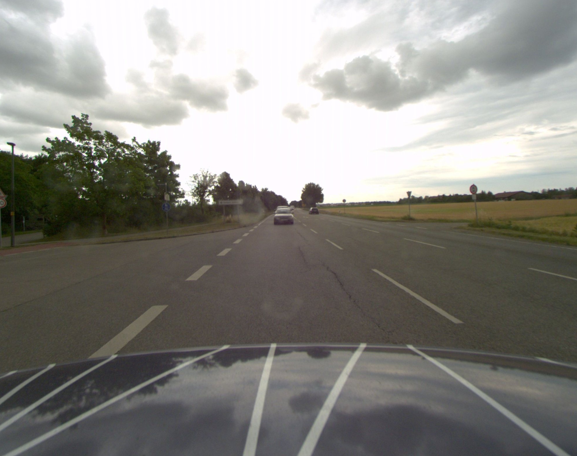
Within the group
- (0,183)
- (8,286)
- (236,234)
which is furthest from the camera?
(0,183)

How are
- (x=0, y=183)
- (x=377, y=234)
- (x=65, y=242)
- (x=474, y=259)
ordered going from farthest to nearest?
(x=0, y=183)
(x=65, y=242)
(x=377, y=234)
(x=474, y=259)

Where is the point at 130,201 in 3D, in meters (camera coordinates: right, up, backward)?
(-17.27, 2.86, -27.91)

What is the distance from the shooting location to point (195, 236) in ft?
54.8

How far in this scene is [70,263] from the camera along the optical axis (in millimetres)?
9251

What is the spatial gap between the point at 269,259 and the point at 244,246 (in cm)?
305

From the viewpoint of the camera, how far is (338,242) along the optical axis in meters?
11.8

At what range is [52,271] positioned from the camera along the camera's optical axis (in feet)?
25.9

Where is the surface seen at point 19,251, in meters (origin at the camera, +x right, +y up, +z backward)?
(-14.59, -1.26, -13.64)

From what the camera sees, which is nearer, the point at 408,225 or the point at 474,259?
the point at 474,259

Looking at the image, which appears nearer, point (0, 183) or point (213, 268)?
point (213, 268)

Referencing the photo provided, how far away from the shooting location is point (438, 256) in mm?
8609

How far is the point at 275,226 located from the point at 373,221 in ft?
34.8

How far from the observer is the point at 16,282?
6806mm

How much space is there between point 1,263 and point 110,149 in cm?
1604

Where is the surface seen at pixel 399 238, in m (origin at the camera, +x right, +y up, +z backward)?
(5.44, -0.47, -13.45)

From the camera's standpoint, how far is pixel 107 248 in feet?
43.7

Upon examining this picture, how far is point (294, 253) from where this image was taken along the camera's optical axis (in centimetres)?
939

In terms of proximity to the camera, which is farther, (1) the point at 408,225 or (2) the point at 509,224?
(1) the point at 408,225

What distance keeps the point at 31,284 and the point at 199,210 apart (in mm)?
36871

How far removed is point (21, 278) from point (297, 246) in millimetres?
8842

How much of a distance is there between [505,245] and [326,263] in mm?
8028

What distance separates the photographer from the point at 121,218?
2566 centimetres
